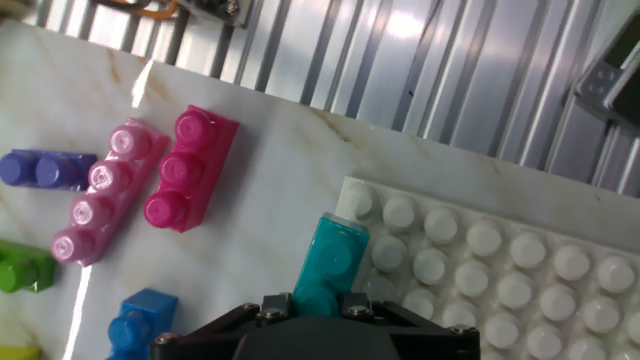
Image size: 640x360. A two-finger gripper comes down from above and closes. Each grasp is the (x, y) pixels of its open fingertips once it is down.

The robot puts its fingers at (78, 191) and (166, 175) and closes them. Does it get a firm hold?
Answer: No

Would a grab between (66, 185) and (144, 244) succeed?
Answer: No

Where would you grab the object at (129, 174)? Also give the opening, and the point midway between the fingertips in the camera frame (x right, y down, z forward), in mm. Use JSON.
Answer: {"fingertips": [[57, 214], [153, 215]], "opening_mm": 83, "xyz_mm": [-182, 32, 380]}

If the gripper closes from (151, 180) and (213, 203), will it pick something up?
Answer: Yes

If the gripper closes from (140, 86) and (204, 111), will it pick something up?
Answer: No

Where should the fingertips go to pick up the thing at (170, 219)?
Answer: [[160, 148], [222, 191]]

